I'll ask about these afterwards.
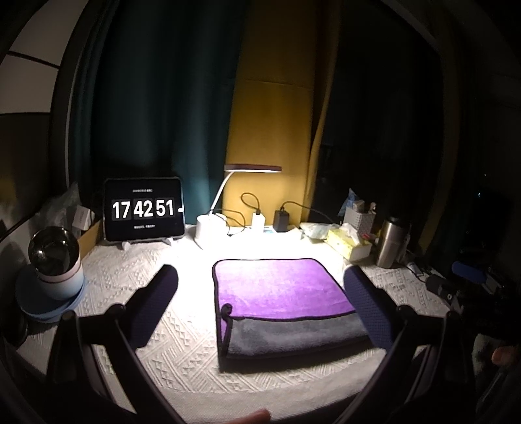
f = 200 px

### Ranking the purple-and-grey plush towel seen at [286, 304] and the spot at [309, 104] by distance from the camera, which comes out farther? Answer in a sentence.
For the purple-and-grey plush towel seen at [286, 304] versus the spot at [309, 104], the deeper object is the spot at [309, 104].

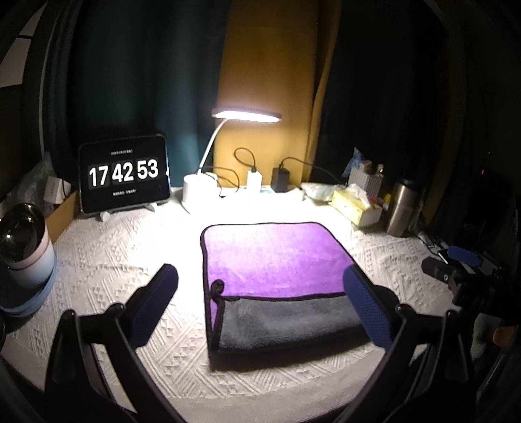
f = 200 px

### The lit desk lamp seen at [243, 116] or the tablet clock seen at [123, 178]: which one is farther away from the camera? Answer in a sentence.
For the lit desk lamp seen at [243, 116] versus the tablet clock seen at [123, 178], the deeper object is the tablet clock.

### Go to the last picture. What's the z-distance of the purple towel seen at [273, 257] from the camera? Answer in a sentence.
The depth of the purple towel seen at [273, 257] is 37.5 cm.

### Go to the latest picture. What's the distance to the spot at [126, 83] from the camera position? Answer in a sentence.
By my estimate, the spot at [126, 83] is 36.3 cm from the camera.

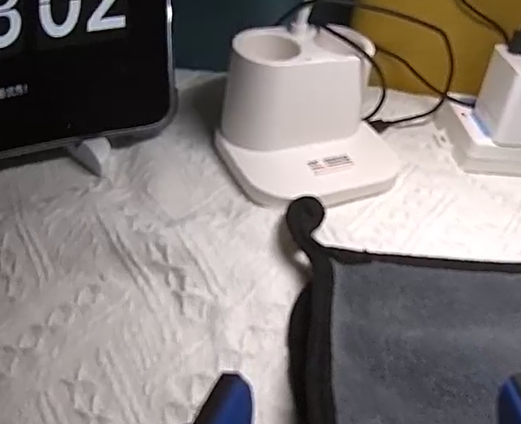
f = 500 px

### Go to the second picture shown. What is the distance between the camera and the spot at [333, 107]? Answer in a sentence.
The camera sees the spot at [333, 107] at a depth of 58.7 cm.

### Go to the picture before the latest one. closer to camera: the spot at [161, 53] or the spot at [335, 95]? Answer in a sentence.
Between the spot at [161, 53] and the spot at [335, 95], the one closer to the camera is the spot at [161, 53].

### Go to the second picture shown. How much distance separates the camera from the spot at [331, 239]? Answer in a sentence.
The camera is separated from the spot at [331, 239] by 45.0 cm.

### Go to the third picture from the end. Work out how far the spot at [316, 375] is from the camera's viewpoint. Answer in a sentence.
The spot at [316, 375] lies at roughly 22.8 cm from the camera.

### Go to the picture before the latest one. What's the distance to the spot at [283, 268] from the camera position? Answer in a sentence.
Relative to the camera, the spot at [283, 268] sits at a depth of 35.1 cm.

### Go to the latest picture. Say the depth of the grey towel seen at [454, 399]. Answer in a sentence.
The depth of the grey towel seen at [454, 399] is 18.1 cm.

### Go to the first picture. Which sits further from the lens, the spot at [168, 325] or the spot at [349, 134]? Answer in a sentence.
Comparing the spot at [349, 134] with the spot at [168, 325], the object at greater depth is the spot at [349, 134].

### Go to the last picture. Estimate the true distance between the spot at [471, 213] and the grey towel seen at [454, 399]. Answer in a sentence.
Going straight from the spot at [471, 213] to the grey towel seen at [454, 399] covers 14.4 cm.

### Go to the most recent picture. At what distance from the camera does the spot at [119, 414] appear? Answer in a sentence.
The spot at [119, 414] lies at roughly 18.4 cm from the camera.

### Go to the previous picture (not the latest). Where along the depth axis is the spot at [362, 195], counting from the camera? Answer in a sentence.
The z-distance from the camera to the spot at [362, 195] is 49.4 cm.

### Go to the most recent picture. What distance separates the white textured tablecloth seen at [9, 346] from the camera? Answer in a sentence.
The white textured tablecloth seen at [9, 346] appears at a camera distance of 20.2 cm.

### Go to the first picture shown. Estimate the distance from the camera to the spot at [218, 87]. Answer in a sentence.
The spot at [218, 87] has a depth from the camera of 52.2 cm.

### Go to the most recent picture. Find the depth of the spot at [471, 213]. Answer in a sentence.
The estimated depth of the spot at [471, 213] from the camera is 29.0 cm.

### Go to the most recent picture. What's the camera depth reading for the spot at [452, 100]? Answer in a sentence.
The z-distance from the camera to the spot at [452, 100] is 35.2 cm.

